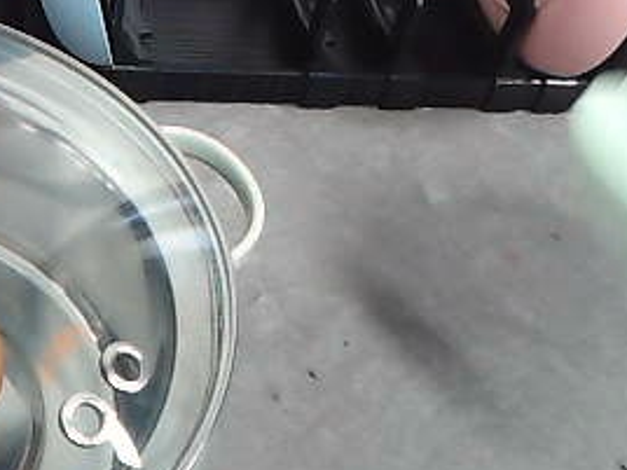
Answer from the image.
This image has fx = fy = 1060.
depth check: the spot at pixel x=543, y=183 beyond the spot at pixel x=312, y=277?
Yep

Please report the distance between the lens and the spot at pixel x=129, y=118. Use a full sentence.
In camera coordinates, the spot at pixel x=129, y=118 has a depth of 40.8 centimetres.

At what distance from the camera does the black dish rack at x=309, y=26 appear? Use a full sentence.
The black dish rack at x=309, y=26 appears at a camera distance of 64.5 centimetres.

